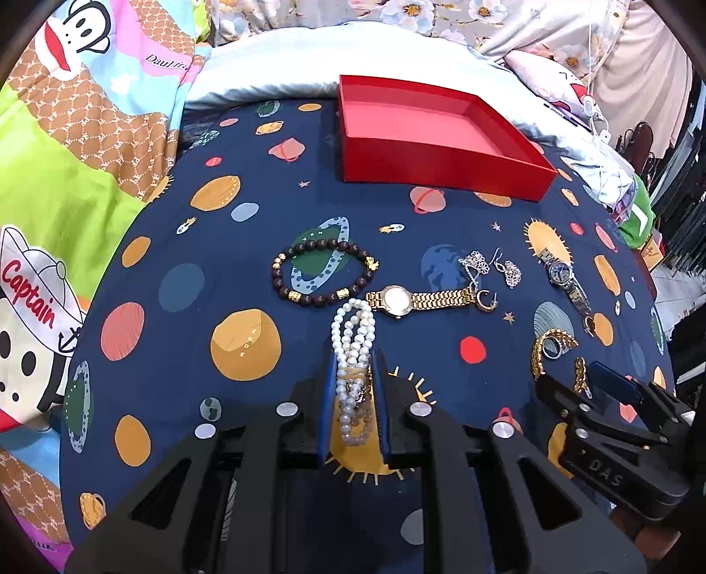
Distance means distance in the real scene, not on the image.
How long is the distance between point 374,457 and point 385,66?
24.96 inches

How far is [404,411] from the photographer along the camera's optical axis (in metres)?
0.08

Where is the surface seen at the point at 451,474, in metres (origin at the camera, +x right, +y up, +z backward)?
(0.022, -0.043, -0.048)

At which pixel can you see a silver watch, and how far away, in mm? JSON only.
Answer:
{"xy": [567, 278], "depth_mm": 190}

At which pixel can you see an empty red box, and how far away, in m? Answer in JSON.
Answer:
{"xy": [435, 135], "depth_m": 0.320}

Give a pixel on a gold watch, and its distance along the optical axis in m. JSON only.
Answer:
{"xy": [424, 300], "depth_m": 0.181}

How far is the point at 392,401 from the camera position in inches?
3.28

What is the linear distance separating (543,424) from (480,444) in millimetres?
130

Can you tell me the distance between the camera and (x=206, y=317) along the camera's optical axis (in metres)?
0.16

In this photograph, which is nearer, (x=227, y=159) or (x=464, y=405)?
(x=464, y=405)

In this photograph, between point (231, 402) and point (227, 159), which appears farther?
point (227, 159)

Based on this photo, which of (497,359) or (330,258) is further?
(330,258)

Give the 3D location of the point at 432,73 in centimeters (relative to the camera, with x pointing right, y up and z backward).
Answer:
(17.4, 47.0, -44.4)

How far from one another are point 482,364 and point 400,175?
179 millimetres

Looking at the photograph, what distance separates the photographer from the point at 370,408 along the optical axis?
11.8cm

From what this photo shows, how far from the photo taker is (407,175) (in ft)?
0.78

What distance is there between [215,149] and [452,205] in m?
0.28

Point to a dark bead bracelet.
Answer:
(324, 272)

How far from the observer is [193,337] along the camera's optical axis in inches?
6.02

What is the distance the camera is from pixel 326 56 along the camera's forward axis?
1.465ft

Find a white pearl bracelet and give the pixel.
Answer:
(353, 336)

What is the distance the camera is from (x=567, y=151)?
40.3cm
